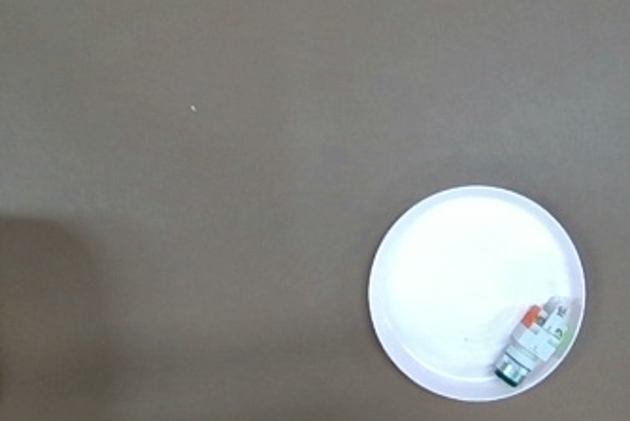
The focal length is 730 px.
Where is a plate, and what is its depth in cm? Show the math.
Location: (472, 255)
Edge pixels: (428, 389), (524, 198)
Size in pixels = √((524 − 428)² + (389 − 198)²) = 214 px
Physical size ≈ 18.4 cm
Depth = focal length × physical size ÷ size in pixels = 730 × 18.4 ÷ 214 = 62.8 cm
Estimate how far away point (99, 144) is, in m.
0.653
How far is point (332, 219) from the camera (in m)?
0.646
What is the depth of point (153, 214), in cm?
65.3
